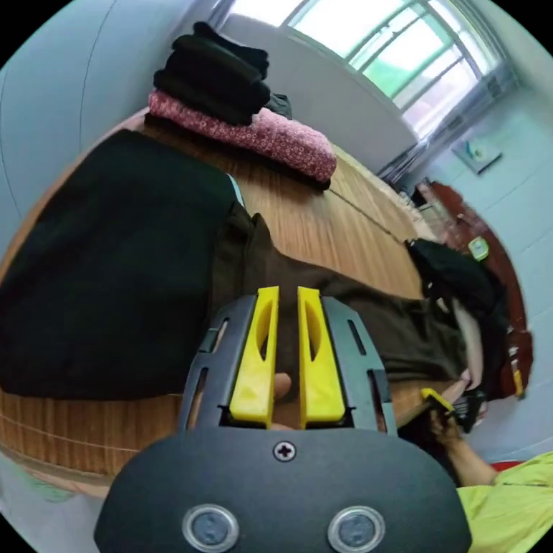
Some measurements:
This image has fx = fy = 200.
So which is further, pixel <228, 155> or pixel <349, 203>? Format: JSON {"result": "pixel <349, 203>"}
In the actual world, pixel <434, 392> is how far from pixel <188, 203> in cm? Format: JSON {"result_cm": 76.7}
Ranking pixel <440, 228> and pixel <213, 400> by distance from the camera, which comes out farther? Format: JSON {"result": "pixel <440, 228>"}
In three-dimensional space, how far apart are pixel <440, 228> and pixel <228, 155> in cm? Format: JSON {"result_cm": 200.7}
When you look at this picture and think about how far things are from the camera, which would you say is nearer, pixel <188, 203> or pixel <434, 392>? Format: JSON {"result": "pixel <188, 203>"}
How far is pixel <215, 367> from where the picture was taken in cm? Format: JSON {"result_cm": 7.2}
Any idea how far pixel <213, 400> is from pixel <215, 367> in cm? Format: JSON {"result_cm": 1.4}
